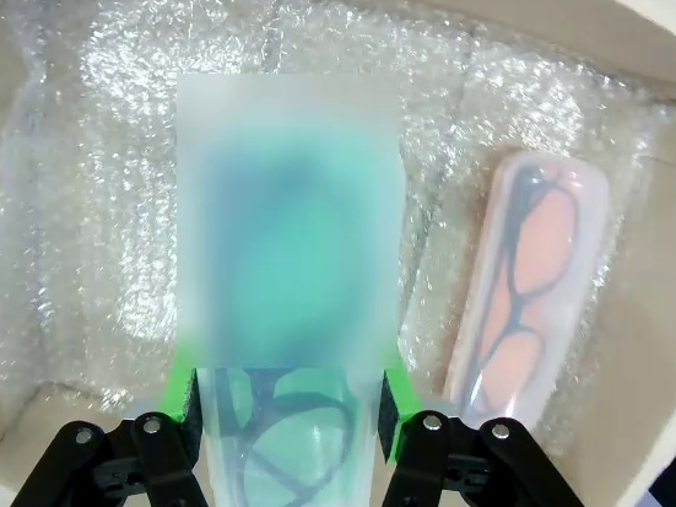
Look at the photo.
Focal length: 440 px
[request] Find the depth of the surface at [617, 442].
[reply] approx. 20 cm
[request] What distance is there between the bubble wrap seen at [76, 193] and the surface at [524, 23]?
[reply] approx. 23 cm
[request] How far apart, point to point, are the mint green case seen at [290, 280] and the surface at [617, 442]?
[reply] approx. 21 cm
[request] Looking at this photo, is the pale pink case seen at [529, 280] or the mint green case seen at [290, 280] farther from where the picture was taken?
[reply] the pale pink case
